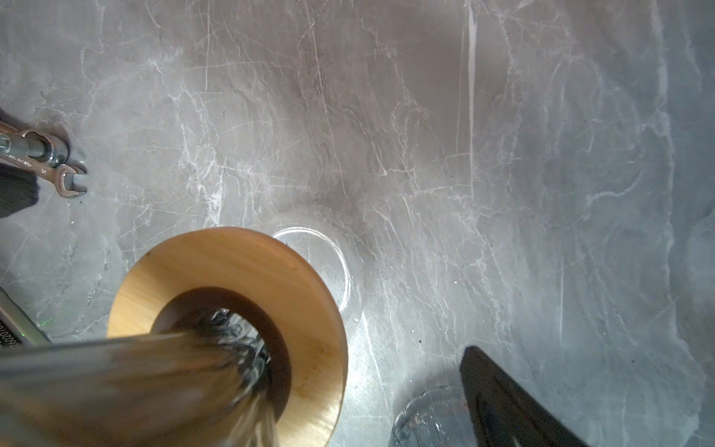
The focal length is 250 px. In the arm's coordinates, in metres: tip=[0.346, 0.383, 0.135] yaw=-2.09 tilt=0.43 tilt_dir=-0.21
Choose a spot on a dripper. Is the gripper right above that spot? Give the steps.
Dripper: pixel (232, 263)
Spot straight below the gripper: (346, 359)
Gap right in the image: about -0.043 m
Gap up in the image: about 0.034 m
Image right, in the arm's axes = (cos(yaw), sin(yaw)) = (cos(-2.09), sin(-2.09)) = (-0.496, -0.868)
Image up, in the arm's axes = (-sin(yaw), cos(yaw)) = (0.868, -0.496)
Move = gap right * image right + gap up * image up = -0.043 * (-0.496, -0.868) + 0.034 * (0.868, -0.496) = (0.051, 0.020) m
Goal = tip + move = (0.346, 0.383) + (0.051, 0.020) = (0.397, 0.403) m
Distance to move = sqrt(0.051^2 + 0.020^2) = 0.055 m
Lined up (within 0.02 m)? 0.055 >= 0.02, so no
